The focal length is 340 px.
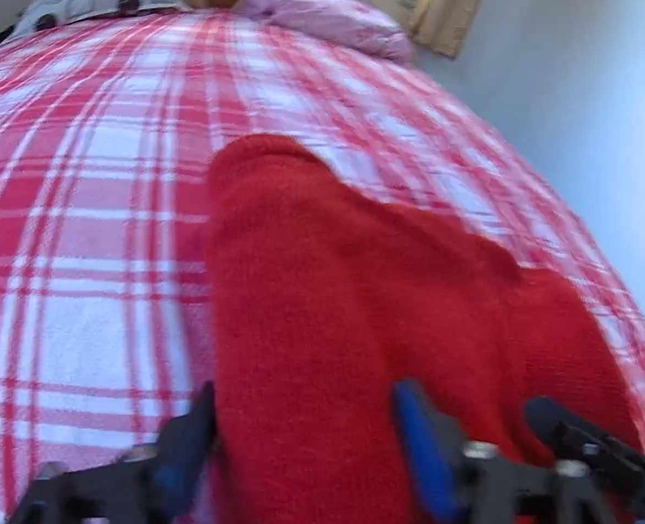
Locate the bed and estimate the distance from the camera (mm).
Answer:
(44,257), 130 mm

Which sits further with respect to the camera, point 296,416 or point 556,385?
point 556,385

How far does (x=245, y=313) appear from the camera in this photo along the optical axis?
0.363 feet

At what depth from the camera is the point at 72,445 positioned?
0.084 meters

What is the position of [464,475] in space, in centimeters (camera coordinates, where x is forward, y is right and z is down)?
(6.5, 3.6, 5.1)

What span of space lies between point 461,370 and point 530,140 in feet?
6.035

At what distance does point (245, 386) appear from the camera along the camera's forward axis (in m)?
0.098

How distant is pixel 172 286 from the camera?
0.148 m

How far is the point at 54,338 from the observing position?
4.27 inches

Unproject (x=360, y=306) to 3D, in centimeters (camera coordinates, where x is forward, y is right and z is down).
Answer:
(12.5, 1.5, 1.6)

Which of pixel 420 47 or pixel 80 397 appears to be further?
pixel 420 47

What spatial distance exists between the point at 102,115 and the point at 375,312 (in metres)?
0.284

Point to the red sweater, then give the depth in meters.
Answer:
[361, 322], 0.118 meters

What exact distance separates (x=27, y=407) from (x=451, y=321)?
7.34 inches

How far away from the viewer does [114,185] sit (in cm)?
18.0

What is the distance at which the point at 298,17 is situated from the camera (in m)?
0.844

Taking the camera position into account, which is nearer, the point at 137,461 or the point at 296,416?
the point at 137,461

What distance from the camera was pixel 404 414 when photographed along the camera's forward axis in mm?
95

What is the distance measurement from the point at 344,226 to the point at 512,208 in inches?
13.87
